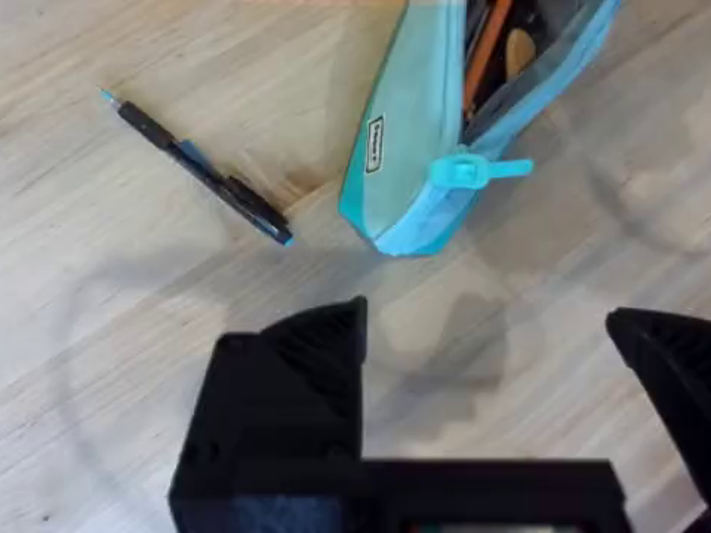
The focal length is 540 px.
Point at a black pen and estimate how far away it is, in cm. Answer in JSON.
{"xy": [228, 187], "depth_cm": 33.7}
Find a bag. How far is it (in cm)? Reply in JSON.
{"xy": [425, 153], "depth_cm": 27.9}
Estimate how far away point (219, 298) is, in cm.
34.0
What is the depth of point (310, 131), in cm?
35.9
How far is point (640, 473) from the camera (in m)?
0.40
